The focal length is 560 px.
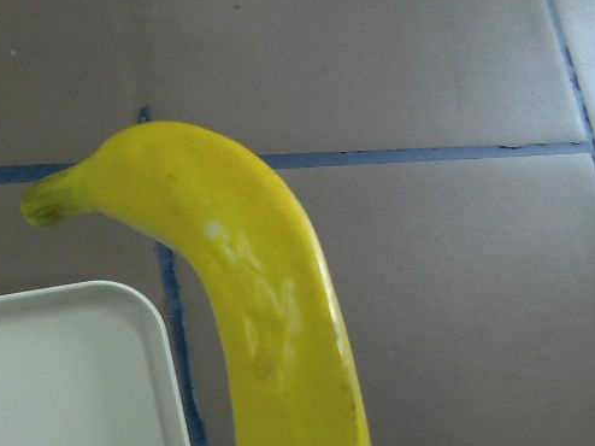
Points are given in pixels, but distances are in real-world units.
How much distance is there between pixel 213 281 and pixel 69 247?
0.696 ft

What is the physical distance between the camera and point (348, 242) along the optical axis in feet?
1.251

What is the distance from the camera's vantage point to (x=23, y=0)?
12.70 inches

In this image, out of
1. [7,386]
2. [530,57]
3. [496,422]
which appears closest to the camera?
[7,386]

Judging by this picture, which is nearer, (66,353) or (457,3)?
(66,353)

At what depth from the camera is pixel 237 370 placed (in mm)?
114

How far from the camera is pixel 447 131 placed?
445 millimetres

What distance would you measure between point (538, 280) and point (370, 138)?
0.180 m

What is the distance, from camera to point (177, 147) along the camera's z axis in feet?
0.436

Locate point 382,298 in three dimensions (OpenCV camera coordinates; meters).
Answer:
(0.058, 0.051, 0.383)

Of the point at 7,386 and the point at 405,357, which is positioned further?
the point at 405,357

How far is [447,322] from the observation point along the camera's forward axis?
40.3 cm

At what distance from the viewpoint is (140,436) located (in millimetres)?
293

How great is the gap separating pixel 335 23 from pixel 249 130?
0.117 meters

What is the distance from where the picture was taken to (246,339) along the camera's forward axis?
112 millimetres

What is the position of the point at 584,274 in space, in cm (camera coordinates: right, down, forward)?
(23.9, 4.3, 47.6)

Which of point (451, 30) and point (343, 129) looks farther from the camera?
point (451, 30)

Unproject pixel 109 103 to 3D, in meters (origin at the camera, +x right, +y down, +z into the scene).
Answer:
(-0.112, -0.071, 0.331)

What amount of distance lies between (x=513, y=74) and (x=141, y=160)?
0.437m

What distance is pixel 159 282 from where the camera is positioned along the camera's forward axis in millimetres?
319

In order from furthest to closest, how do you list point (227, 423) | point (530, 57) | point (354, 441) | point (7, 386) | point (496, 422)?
point (530, 57)
point (496, 422)
point (227, 423)
point (7, 386)
point (354, 441)

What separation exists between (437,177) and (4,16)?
0.307 m

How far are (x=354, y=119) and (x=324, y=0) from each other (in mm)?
93
